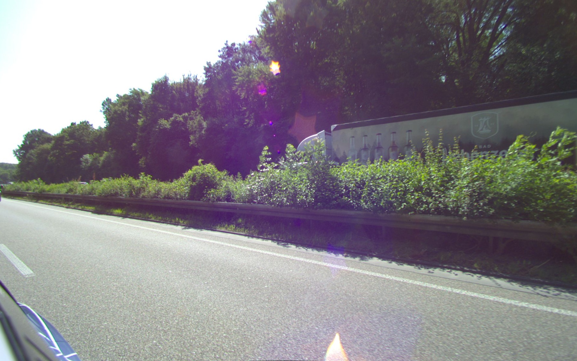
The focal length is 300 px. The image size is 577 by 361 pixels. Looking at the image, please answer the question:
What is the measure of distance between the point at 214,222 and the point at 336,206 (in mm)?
4610

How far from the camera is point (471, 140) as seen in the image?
1155 centimetres

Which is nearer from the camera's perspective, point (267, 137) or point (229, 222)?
point (229, 222)

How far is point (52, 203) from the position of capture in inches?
906

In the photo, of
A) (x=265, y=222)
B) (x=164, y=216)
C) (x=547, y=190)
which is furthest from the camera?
(x=164, y=216)

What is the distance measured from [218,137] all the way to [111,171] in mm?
38868

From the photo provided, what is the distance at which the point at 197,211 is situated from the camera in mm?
11639

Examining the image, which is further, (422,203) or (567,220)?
(422,203)

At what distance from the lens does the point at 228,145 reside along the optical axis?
37.8 meters

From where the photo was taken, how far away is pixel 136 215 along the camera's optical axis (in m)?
13.1

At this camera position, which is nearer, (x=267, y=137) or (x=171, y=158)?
(x=267, y=137)

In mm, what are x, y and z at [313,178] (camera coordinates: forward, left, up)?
(8104, -804, 20)

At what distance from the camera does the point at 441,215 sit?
5547mm

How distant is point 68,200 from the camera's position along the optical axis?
2364 centimetres

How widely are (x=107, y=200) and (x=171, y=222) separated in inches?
309

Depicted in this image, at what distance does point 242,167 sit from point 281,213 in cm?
2715

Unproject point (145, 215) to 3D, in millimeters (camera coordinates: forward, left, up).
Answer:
(12737, 5906, -1473)

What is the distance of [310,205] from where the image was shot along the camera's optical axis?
731 centimetres

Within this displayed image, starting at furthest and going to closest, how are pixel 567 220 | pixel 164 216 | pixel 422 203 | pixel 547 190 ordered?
pixel 164 216
pixel 422 203
pixel 547 190
pixel 567 220

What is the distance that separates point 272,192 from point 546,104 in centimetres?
976

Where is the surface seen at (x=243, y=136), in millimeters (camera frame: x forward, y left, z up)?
(33603, 4579, 4703)

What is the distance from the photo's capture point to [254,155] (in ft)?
117

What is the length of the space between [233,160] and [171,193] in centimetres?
2405
